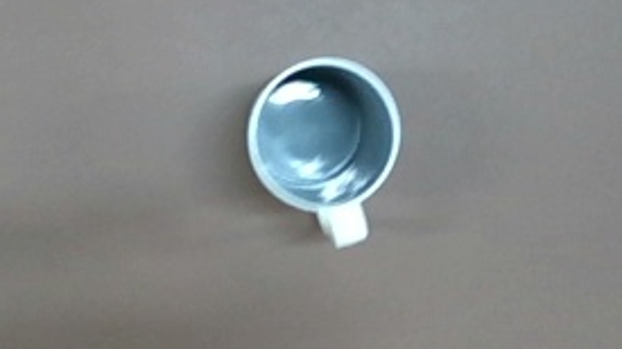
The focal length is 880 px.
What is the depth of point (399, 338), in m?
0.587
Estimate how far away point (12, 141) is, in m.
0.570
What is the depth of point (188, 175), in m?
0.575
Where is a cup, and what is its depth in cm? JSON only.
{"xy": [322, 134], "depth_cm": 57.1}
